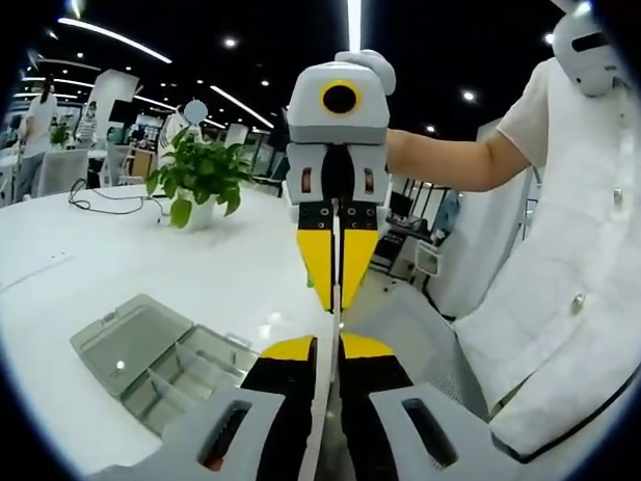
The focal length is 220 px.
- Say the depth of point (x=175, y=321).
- Around 9.5 inches.
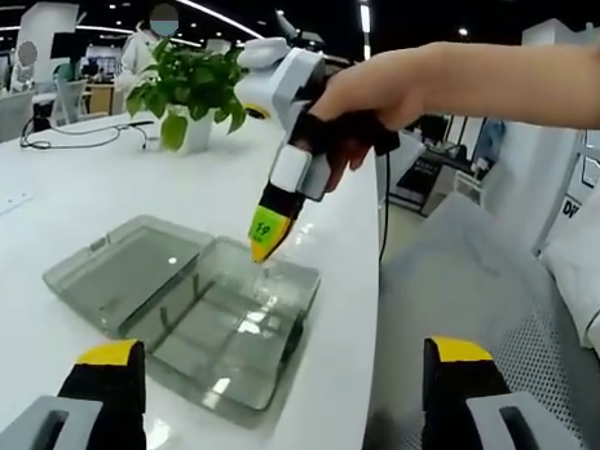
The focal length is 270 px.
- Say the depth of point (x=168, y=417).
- Around 5.6 inches.
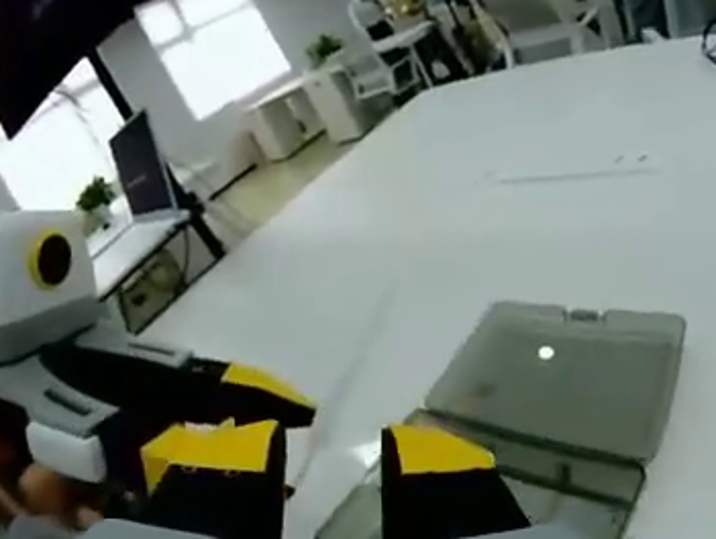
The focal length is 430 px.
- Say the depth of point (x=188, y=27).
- Around 174.9 inches.
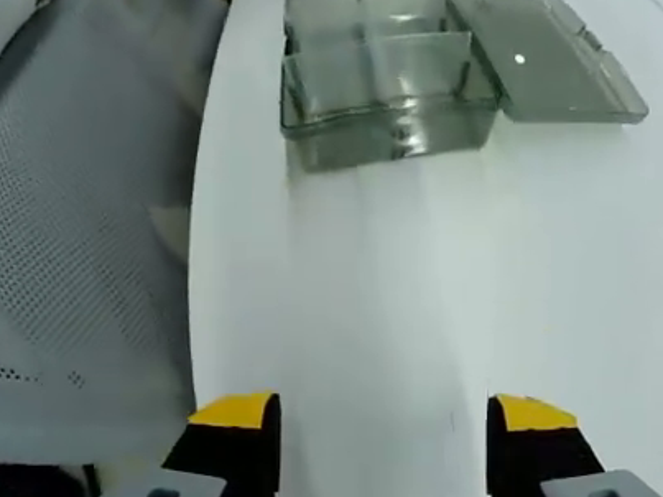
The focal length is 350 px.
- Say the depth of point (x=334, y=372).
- Around 6.5 inches.
